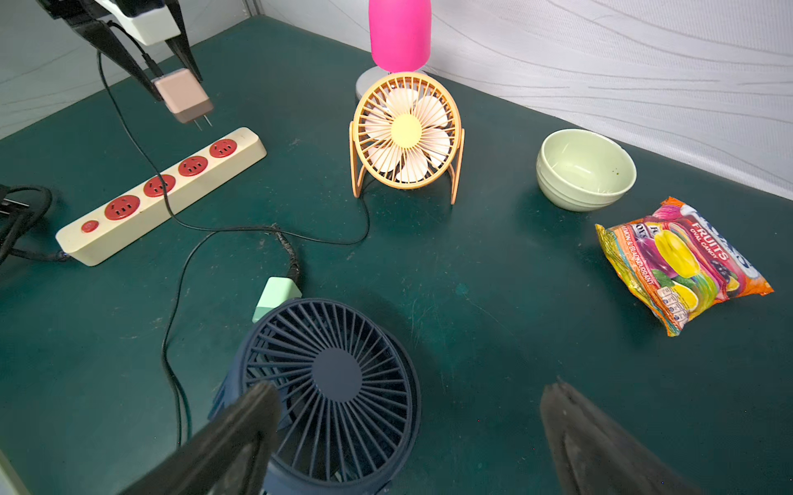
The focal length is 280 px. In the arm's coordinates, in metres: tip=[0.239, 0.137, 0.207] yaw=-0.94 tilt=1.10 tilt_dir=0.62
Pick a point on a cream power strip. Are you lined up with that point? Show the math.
Cream power strip: at (119, 222)
Going straight down, the gripper lands at: (401, 430)
Error right in the image ~ -0.346 m
Error up in the image ~ 0.197 m
Image right, in the arm's axes = (cos(yaw), sin(yaw)) = (cos(-0.94), sin(-0.94)) = (0.590, -0.808)
Image up, in the arm's axes = (-sin(yaw), cos(yaw)) = (0.808, 0.590)
Move = error right * image right + error up * image up = -0.346 * (0.590, -0.808) + 0.197 * (0.808, 0.590) = (-0.045, 0.396) m
Target = tip + move = (0.239, 0.137) + (-0.045, 0.396) = (0.194, 0.533) m
Length of the move = sqrt((-0.045)**2 + 0.396**2) = 0.399 m
Lined up (within 0.02 m)? 0.399 >= 0.02, so no
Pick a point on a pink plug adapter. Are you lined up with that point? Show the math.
Pink plug adapter: at (169, 83)
Going straight down, the gripper lands at: (401, 430)
Error right in the image ~ -0.260 m
Error up in the image ~ 0.290 m
Image right, in the arm's axes = (cos(yaw), sin(yaw)) = (cos(-0.94), sin(-0.94)) = (0.590, -0.808)
Image up, in the arm's axes = (-sin(yaw), cos(yaw)) = (0.808, 0.590)
Move = error right * image right + error up * image up = -0.260 * (0.590, -0.808) + 0.290 * (0.808, 0.590) = (0.081, 0.381) m
Target = tip + move = (0.239, 0.137) + (0.081, 0.381) = (0.320, 0.518) m
Length of the move = sqrt(0.081**2 + 0.381**2) = 0.390 m
Lined up (within 0.02 m)? 0.390 >= 0.02, so no
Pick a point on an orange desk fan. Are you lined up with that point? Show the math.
Orange desk fan: at (406, 129)
Going straight down, the gripper lands at: (401, 430)
Error right in the image ~ 0.000 m
Error up in the image ~ 0.295 m
Image right, in the arm's axes = (cos(yaw), sin(yaw)) = (cos(-0.94), sin(-0.94)) = (0.590, -0.808)
Image up, in the arm's axes = (-sin(yaw), cos(yaw)) = (0.808, 0.590)
Move = error right * image right + error up * image up = 0.000 * (0.590, -0.808) + 0.295 * (0.808, 0.590) = (0.238, 0.174) m
Target = tip + move = (0.239, 0.137) + (0.238, 0.174) = (0.477, 0.311) m
Length of the move = sqrt(0.238**2 + 0.174**2) = 0.295 m
Lined up (within 0.02 m)? 0.295 >= 0.02, so no
